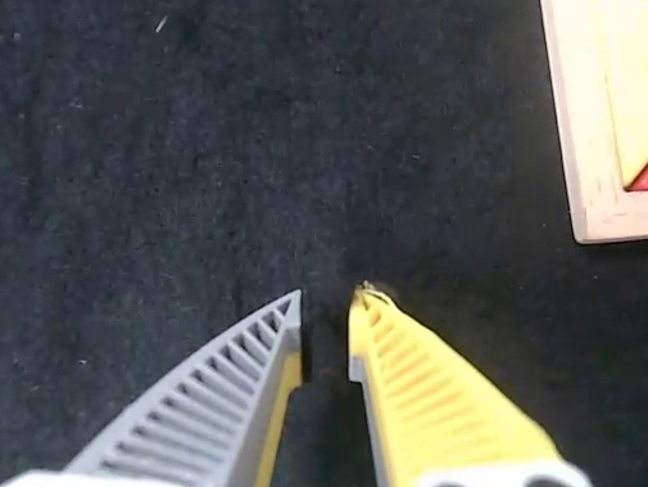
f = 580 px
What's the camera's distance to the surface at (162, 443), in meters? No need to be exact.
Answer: I'd estimate 0.08 m.
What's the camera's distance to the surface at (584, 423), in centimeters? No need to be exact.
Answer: It's roughly 13 cm from the lens.
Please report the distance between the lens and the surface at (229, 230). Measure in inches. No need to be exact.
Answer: Depth: 6 in.
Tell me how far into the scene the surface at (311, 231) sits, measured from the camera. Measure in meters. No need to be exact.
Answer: Its depth is about 0.14 m.
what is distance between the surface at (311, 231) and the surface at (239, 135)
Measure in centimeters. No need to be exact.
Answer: Estimated: 3 cm.
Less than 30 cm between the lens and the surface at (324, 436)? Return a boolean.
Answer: true
